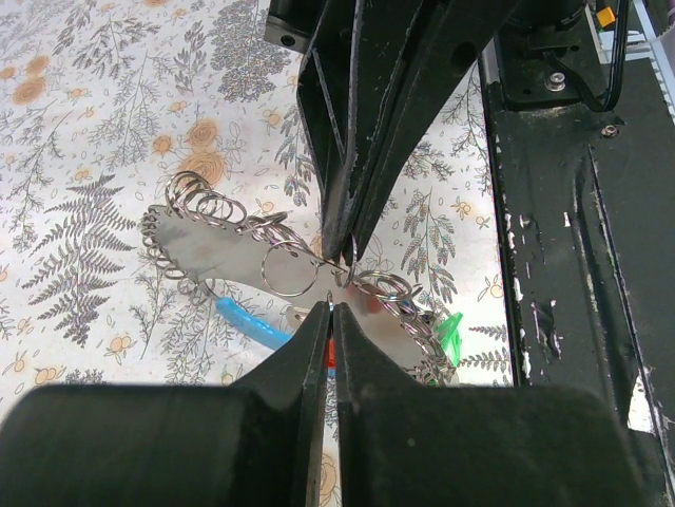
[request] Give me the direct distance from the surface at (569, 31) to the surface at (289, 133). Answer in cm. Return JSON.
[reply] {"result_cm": 23.9}
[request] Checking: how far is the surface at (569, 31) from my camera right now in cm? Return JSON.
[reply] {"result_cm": 32.3}
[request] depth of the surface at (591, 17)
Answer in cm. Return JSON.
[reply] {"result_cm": 33.8}
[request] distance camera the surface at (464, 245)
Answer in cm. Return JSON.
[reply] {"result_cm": 27.5}
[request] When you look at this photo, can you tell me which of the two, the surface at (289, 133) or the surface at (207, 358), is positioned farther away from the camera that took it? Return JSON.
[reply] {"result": "surface at (289, 133)"}
